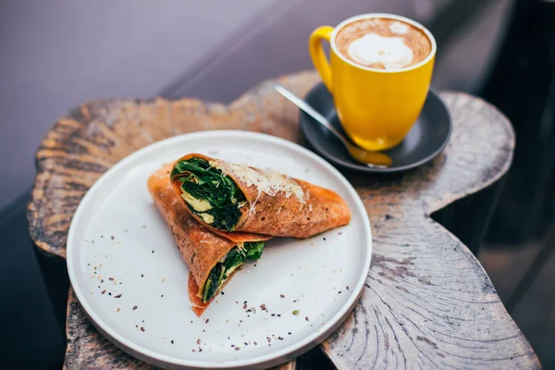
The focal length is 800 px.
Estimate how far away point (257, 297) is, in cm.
64.1
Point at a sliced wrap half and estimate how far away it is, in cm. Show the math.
Location: (254, 200)
Endpoints: (171, 179), (349, 220)
Apparent size = √((349 - 171)² + (220 - 179)²) = 183 px
True size ≈ 14.7 cm
Depth = focal length · true size / apparent size = 800 · 14.7 / 183 = 64.3 cm
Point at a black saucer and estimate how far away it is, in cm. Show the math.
Location: (400, 155)
Endpoints: (301, 128), (447, 139)
Apparent size = √((447 - 301)² + (139 - 128)²) = 146 px
True size ≈ 14.0 cm
Depth = focal length · true size / apparent size = 800 · 14.0 / 146 = 76.7 cm
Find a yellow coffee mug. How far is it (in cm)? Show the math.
Location: (373, 89)
Endpoints: (318, 28), (409, 129)
Apparent size = √((409 - 318)² + (129 - 28)²) = 136 px
True size ≈ 12.2 cm
Depth = focal length · true size / apparent size = 800 · 12.2 / 136 = 71.8 cm
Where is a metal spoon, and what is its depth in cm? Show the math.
Location: (350, 147)
Endpoints: (274, 85), (386, 167)
Apparent size = √((386 - 274)² + (167 - 85)²) = 139 px
True size ≈ 12.9 cm
Depth = focal length · true size / apparent size = 800 · 12.9 / 139 = 74.2 cm
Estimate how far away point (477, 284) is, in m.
0.65
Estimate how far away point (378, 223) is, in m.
0.71
